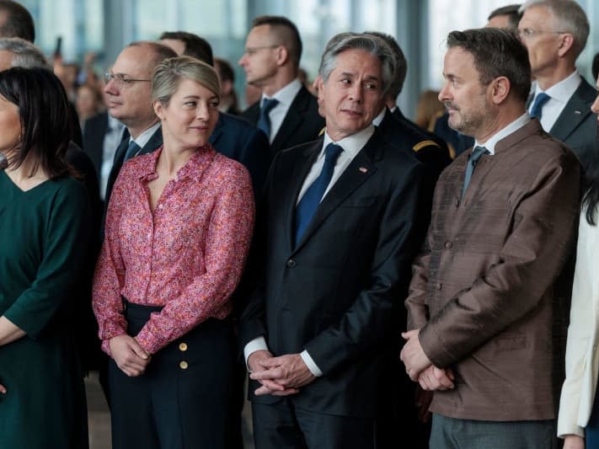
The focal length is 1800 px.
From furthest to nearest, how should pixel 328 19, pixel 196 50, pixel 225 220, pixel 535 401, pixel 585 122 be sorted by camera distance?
pixel 328 19, pixel 196 50, pixel 585 122, pixel 225 220, pixel 535 401

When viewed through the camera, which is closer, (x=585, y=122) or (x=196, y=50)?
(x=585, y=122)

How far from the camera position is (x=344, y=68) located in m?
5.92

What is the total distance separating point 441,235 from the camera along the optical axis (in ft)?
17.5

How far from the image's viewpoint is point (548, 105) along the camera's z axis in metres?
7.90

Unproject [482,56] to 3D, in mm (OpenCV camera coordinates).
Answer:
(537, -495, 5299)

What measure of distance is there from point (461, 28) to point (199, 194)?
702 inches

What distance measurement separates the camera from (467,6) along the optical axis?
23.3 meters

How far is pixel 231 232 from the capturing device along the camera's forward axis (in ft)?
18.9

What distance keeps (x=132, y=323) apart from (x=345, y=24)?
64.5 feet

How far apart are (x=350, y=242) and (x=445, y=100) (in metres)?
0.55

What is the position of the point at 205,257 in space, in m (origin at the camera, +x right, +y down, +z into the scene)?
(-0.30, 0.11, 5.85)

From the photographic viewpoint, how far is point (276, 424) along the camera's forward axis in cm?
568

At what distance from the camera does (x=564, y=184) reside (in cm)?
495

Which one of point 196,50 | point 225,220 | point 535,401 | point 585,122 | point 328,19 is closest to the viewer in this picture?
point 535,401

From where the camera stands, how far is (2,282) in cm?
584

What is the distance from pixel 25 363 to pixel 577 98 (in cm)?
282

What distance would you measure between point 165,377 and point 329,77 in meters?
1.13

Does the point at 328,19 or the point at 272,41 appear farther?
the point at 328,19

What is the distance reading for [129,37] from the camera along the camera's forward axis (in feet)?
76.4

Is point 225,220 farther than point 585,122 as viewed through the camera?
No

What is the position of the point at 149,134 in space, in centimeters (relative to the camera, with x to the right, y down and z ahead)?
(-60, -36, 716)

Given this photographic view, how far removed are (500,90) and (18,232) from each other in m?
1.64
